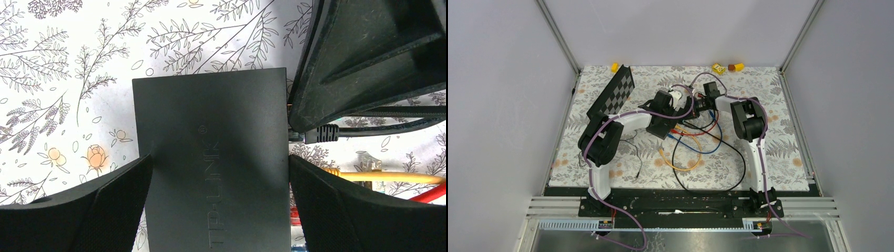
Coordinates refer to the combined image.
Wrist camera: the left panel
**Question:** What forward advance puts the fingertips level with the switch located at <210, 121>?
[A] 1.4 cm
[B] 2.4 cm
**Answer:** A

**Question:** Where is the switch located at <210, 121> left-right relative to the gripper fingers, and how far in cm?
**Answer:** left: 0.6 cm

